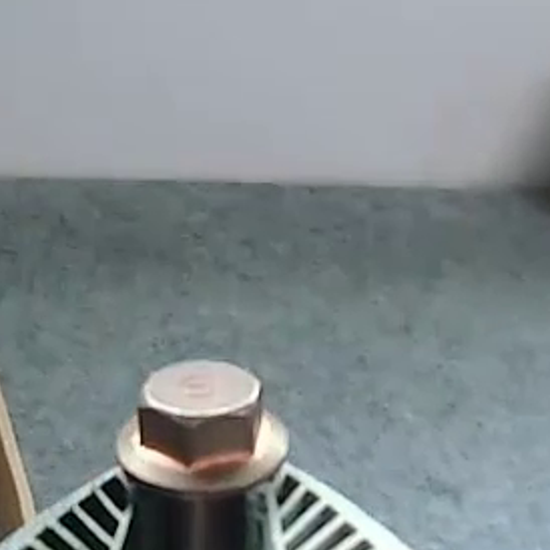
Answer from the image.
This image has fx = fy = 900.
What would you say the width of the bolt at 219,408 is? 16 millimetres
